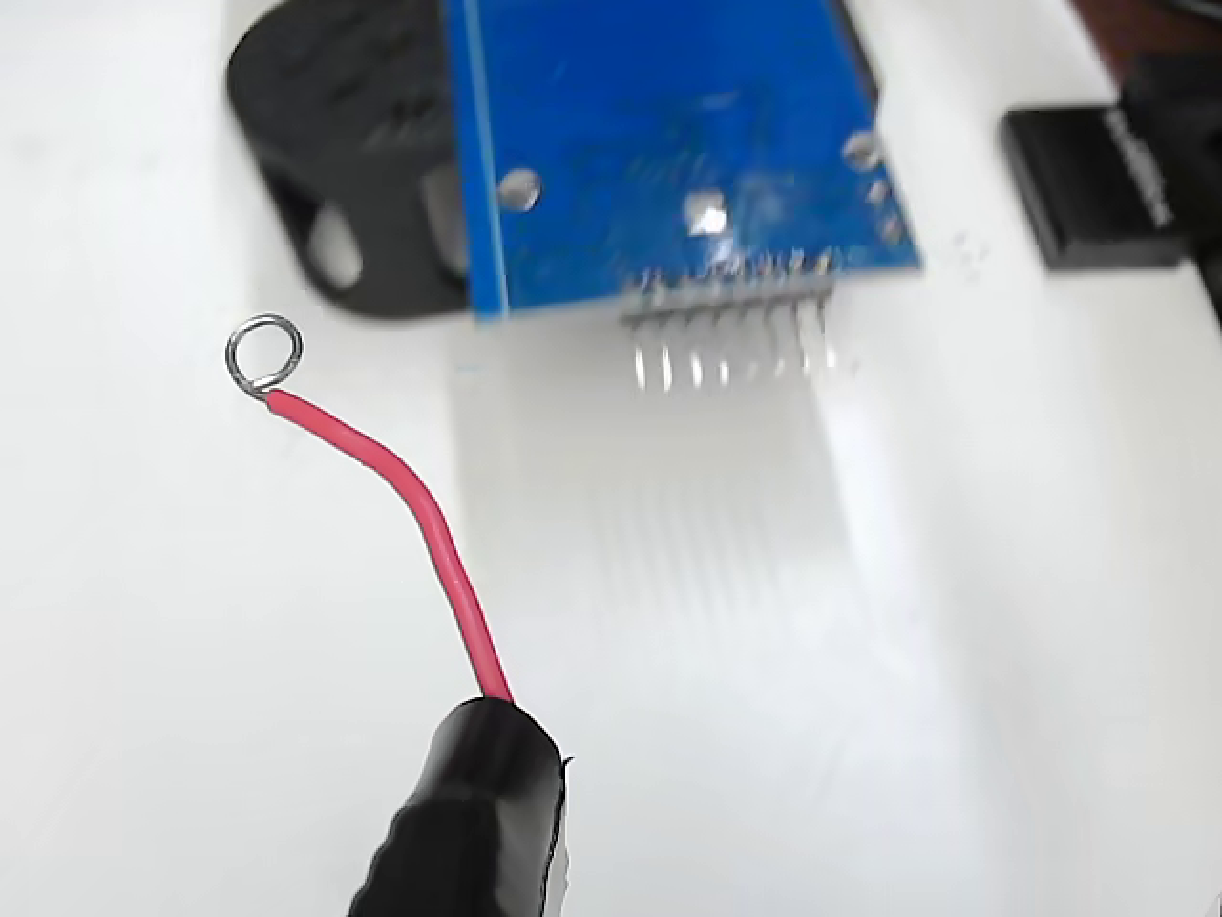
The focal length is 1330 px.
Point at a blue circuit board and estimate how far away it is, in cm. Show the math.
Pixel: (680, 128)
Opposite edges: (463, 158), (874, 121)
Size in pixels = √((874 - 463)² + (158 - 121)²) = 413 px
Actual size ≈ 8.6 cm
Depth = focal length × actual size / size in pixels = 1330 × 8.6 / 413 = 27.7 cm
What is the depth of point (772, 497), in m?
0.316
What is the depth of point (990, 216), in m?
0.350
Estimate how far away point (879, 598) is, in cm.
30.4
